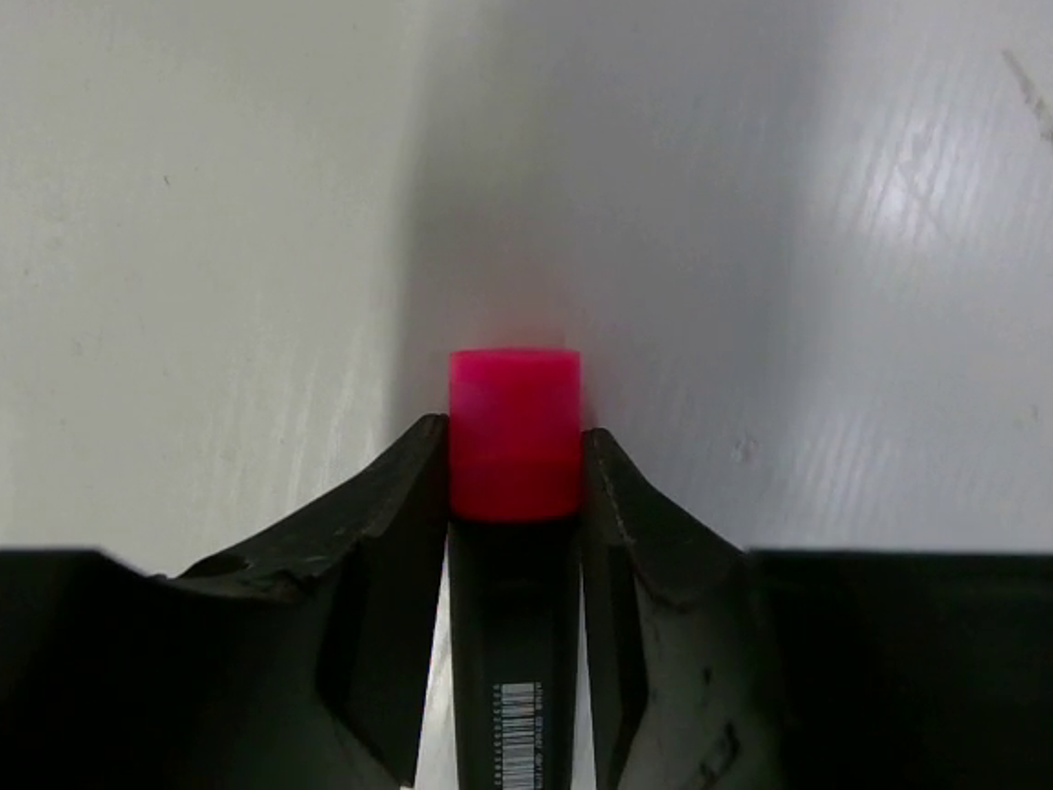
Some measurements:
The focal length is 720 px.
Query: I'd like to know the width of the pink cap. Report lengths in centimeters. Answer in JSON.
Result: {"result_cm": 2.5}
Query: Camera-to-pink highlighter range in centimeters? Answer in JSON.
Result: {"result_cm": 13.2}
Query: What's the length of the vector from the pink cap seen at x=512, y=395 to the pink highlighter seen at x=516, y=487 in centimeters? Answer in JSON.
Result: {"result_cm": 1.7}
